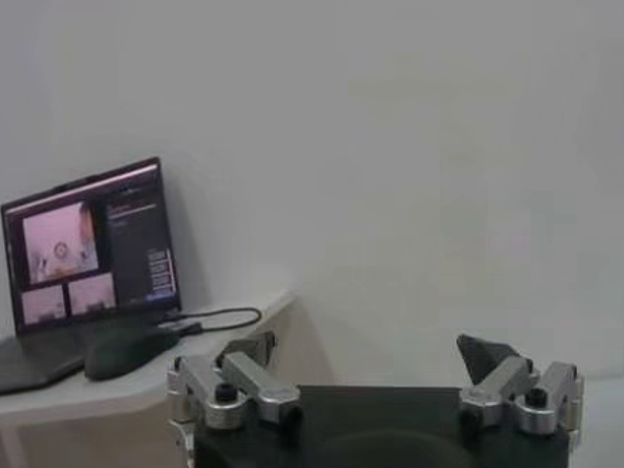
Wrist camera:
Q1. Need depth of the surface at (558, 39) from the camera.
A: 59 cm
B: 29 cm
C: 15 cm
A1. A: 59 cm

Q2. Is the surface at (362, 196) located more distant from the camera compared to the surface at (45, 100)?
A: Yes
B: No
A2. B: No

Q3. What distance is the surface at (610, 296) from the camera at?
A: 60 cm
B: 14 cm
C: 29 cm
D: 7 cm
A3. A: 60 cm

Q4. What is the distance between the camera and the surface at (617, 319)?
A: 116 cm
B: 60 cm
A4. B: 60 cm

